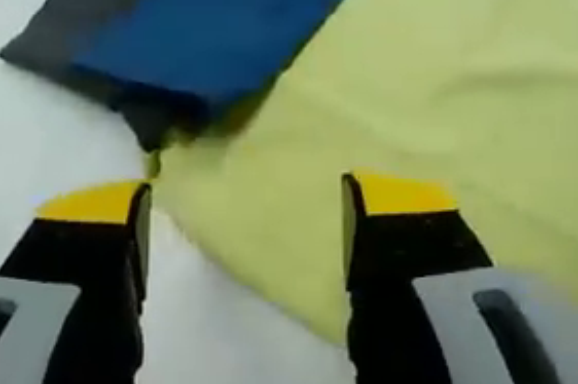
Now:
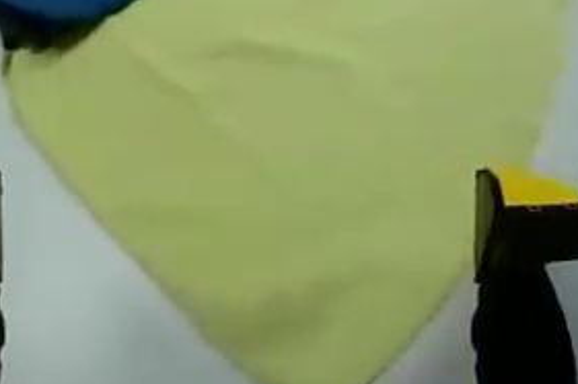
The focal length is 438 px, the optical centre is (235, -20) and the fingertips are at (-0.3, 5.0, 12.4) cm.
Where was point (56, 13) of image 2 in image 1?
[207, 85]
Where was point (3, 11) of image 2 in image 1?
[122, 92]
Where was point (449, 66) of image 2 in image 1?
out of view
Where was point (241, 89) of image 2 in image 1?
[494, 138]
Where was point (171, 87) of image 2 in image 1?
[409, 158]
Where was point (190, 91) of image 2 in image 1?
[436, 158]
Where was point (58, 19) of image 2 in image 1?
[215, 93]
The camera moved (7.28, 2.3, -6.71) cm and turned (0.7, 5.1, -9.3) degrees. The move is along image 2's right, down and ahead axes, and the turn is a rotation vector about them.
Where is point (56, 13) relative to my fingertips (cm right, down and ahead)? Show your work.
Match in image 1: (207, 85)
Lens distortion: too large to triangulate
Estimated depth ~ 24.7 cm
Right of the camera ~ -10.7 cm
Down from the camera ~ 2.0 cm
Offset = (right, down, depth) - fingertips = (-10.7, 2.0, 24.7) - (-0.3, 5.0, 12.4) = (-10.4, -3.0, 12.3) cm
Between the fingers? no
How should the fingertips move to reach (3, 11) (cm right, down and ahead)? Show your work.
Match in image 1: (122, 92)
Lens distortion: large, but it has little effect on this depth
With the camera's turn undone = (122, 92) rotated by (-0.7, -5.1, 9.3) degrees = (61, 77)
Shift in y = 77 - 11 = 66 px
Pixels from centre = 77 - (-20) = 97 px
Depth = (focal length * move down - pixels from centre * move ahead) / shift = (438 * 2.3 - 97 * (-6.71)) / 66 = (1007.4 - (-650.87)) / 66 = 1658.27 / 66 = 25.1 cm
Right of the camera ~ -14.8 cm
Down from the camera ~ 2.0 cm
Offset = (right, down, depth) - fingertips = (-14.8, 2.0, 25.1) - (-0.3, 5.0, 12.4) = (-14.5, -3.0, 12.7) cm
Between the fingers? no
